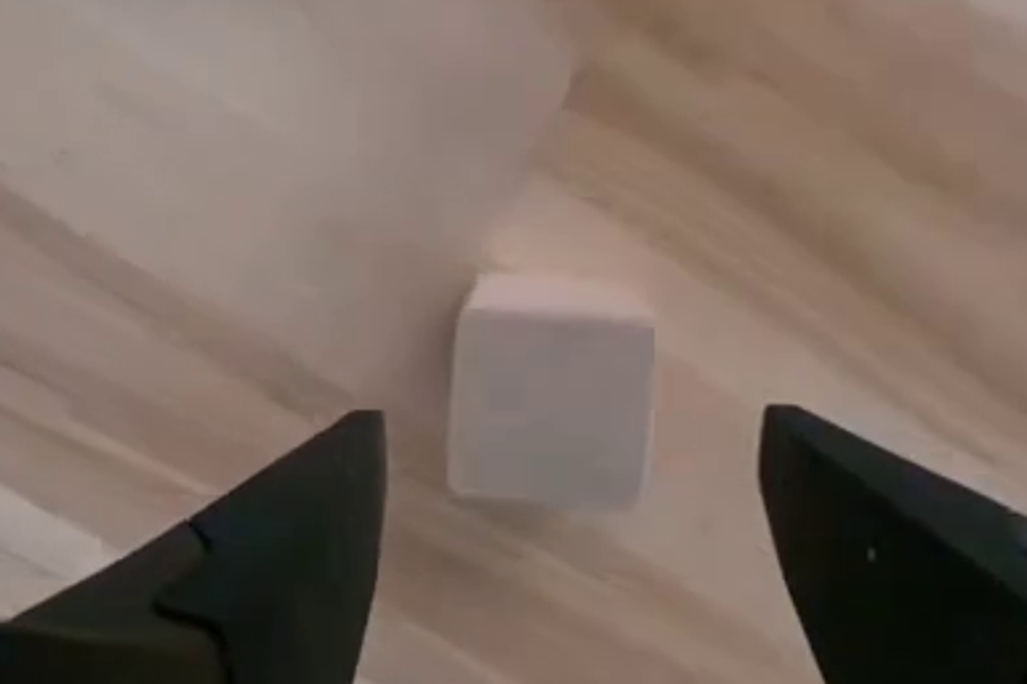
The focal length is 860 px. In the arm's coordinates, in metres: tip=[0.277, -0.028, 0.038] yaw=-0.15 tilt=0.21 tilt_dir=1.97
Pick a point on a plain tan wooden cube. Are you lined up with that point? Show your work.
Plain tan wooden cube: pixel (552, 400)
Spot straight below the gripper: (584, 402)
Error right in the picture ≈ -0.004 m
Error up in the picture ≈ 0.000 m
Picture right, in the arm's axes = (cos(yaw), sin(yaw)) = (cos(-0.15), sin(-0.15)) = (0.989, -0.149)
Picture up, in the arm's axes = (-sin(yaw), cos(yaw)) = (0.149, 0.989)
Move = error right * picture right + error up * picture up = -0.004 * (0.989, -0.149) + 0.000 * (0.149, 0.989) = (-0.004, 0.001) m
Target = tip + move = (0.277, -0.028) + (-0.004, 0.001) = (0.273, -0.027) m
Distance to move = sqrt((-0.004)^2 + 0.001^2) = 0.004 m
Lined up (within 0.02 m)? 0.004 < 0.02, so yes
